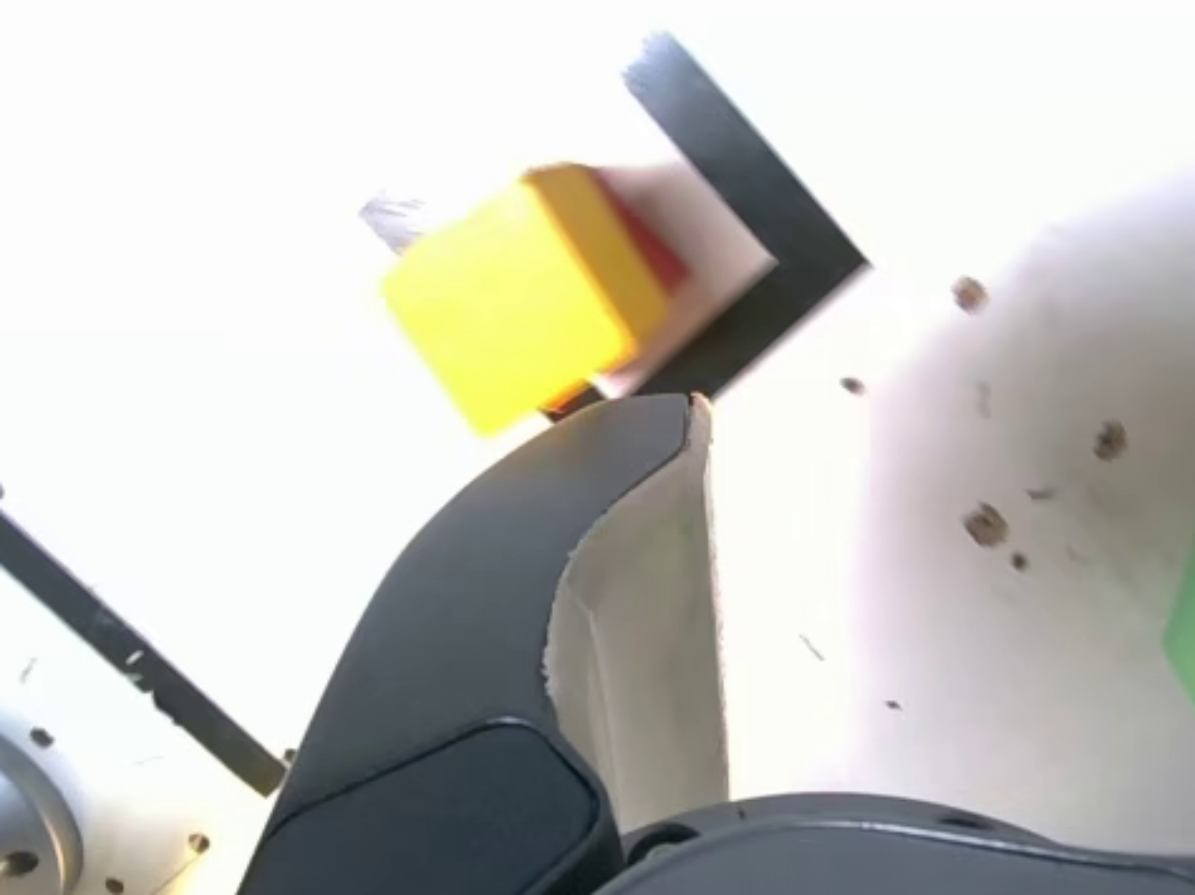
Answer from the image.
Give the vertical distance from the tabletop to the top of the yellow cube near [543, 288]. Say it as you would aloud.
Eight centimetres
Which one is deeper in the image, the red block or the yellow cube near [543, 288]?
The red block
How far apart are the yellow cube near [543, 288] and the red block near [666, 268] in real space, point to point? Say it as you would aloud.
Eight centimetres
